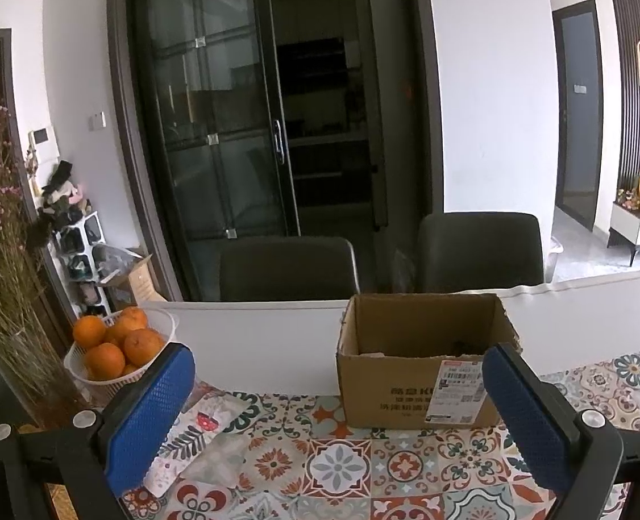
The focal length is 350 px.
### Please determine whether the cardboard box at (412, 364) is closer to the camera than the worktop at (262, 340).
yep

### how far away is point (314, 325) from the camera in this shot
(Unit: meters) No need to be exact.
0.7 m

### Point (46, 185) is it farther from camera than point (346, 8)?
nope

### farther from camera: point (516, 150) or point (79, 336)?
point (516, 150)

### How far away does point (426, 100) sit from the point where this was shot, in meters? No need to be exact.
1.3 m

